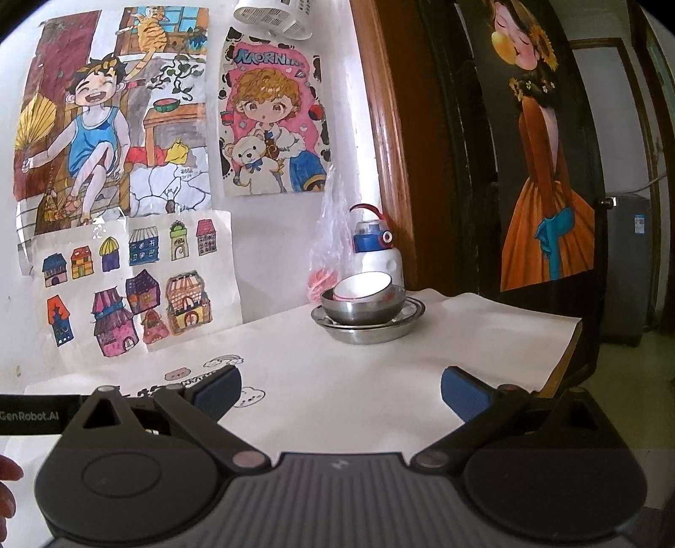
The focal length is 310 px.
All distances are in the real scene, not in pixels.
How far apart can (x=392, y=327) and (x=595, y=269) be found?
1196mm

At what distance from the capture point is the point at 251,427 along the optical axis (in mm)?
264

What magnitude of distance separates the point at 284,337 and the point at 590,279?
125.6cm

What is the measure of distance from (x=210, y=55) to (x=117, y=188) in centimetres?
32.5

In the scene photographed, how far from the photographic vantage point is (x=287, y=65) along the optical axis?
56.5 centimetres

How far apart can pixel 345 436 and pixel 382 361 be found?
0.14 metres

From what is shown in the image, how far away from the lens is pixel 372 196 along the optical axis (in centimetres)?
71.6

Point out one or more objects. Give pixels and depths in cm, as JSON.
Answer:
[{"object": "steel bowl", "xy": [359, 312], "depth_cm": 42.3}, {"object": "white bowl", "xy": [364, 287], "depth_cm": 46.2}]

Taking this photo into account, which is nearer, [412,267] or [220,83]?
[220,83]

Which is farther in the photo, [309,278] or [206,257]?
[309,278]

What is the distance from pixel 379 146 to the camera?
2.150ft

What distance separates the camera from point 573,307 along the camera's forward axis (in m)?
1.00

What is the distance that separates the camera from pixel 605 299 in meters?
1.08

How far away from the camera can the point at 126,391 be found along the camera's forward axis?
0.33 meters

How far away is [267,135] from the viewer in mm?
572

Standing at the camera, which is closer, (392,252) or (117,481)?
(117,481)

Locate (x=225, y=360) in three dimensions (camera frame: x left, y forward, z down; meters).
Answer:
(0.168, 0.421, 0.097)

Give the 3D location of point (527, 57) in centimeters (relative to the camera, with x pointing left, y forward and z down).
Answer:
(-68.6, 74.7, -86.7)
